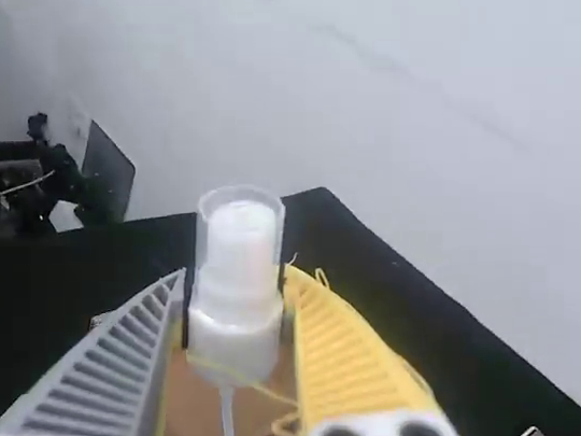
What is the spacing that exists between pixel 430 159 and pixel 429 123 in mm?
44

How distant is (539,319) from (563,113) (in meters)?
0.22

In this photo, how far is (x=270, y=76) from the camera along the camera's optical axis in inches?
29.24

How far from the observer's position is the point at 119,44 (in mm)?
1007

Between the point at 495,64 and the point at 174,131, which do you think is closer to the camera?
the point at 495,64

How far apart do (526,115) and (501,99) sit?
0.03m

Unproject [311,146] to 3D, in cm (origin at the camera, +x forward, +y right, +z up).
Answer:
(71.8, 3.1, 10.4)

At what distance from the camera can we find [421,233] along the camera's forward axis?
633 mm

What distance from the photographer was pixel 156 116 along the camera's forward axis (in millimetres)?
968

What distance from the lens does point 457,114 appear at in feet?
1.87

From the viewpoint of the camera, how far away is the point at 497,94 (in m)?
0.53

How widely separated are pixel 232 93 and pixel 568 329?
57.3 cm

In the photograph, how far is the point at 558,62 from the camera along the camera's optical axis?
0.48 m

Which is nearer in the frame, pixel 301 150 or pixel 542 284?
pixel 542 284

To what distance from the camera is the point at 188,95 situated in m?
0.89

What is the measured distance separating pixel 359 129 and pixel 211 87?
0.31 metres

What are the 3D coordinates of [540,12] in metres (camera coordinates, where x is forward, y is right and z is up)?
(0.486, 0.242, 0.199)

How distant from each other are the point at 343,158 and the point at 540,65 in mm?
264

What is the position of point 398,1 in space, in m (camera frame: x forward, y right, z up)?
(0.588, 0.128, 0.257)

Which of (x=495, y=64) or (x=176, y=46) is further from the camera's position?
(x=176, y=46)

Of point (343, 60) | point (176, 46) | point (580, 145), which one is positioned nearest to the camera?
point (580, 145)

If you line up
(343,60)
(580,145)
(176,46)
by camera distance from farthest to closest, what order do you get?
(176,46) > (343,60) > (580,145)

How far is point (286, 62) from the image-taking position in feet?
2.35
